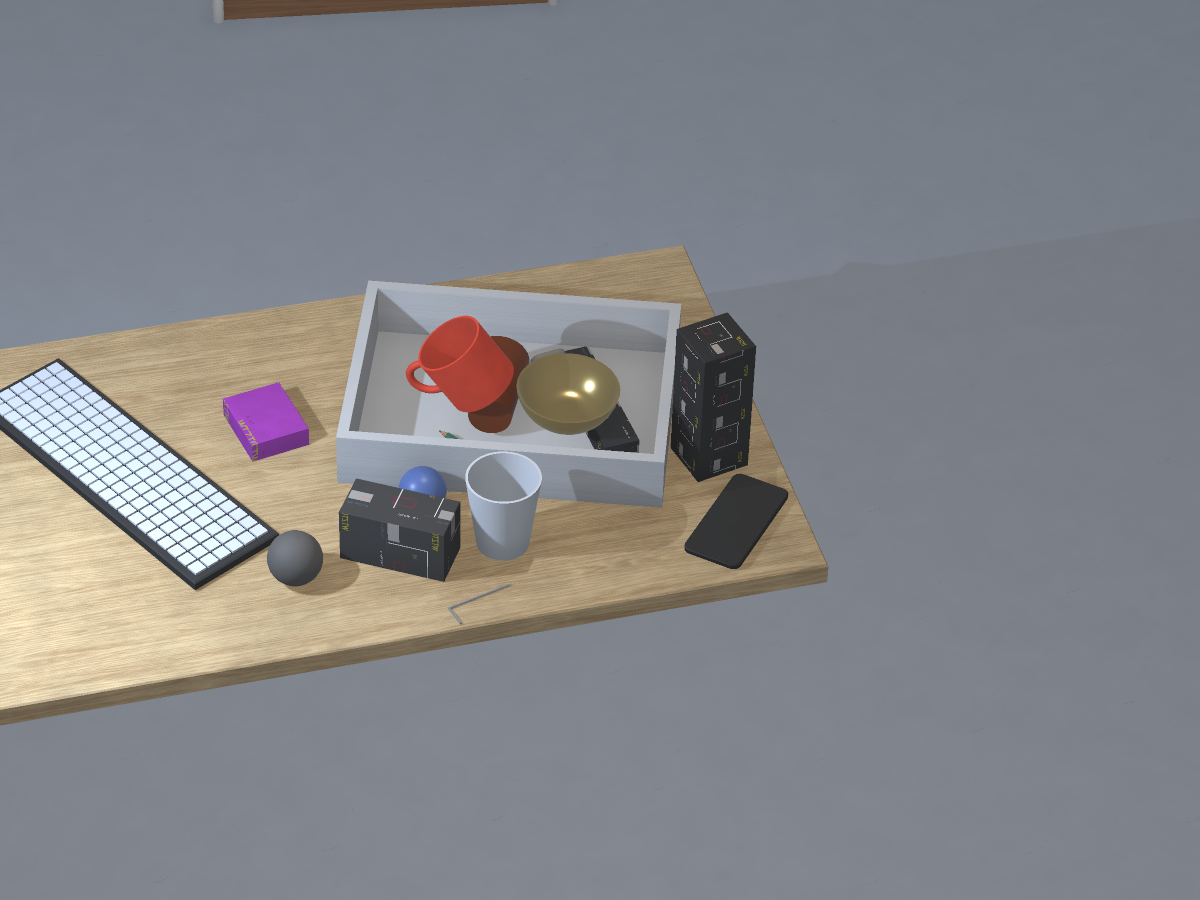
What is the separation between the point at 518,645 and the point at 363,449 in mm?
757

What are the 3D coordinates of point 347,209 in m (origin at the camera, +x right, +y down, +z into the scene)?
(-0.402, -0.383, 5.911)

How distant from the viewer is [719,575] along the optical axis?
4.453m

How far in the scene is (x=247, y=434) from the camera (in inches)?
180.11

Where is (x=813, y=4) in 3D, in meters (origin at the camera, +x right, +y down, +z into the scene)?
(0.366, -0.763, 6.358)

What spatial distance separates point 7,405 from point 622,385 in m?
0.771

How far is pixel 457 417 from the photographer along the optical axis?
4.647 m

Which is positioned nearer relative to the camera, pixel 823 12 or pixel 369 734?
pixel 369 734

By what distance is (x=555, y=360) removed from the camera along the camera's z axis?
4.609 metres

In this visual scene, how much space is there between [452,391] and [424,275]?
1272 mm

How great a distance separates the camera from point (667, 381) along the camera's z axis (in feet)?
15.085

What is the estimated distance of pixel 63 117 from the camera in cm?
607.0

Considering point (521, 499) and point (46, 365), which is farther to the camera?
point (46, 365)

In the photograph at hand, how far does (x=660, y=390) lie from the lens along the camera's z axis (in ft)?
15.401

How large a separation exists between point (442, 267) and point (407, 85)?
47.8 cm

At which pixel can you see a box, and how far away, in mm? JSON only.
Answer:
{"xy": [265, 421], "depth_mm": 4593}

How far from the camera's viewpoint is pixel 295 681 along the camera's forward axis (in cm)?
513.7

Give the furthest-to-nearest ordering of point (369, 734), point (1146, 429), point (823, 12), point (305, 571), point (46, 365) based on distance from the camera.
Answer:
point (823, 12) > point (1146, 429) > point (369, 734) > point (46, 365) > point (305, 571)
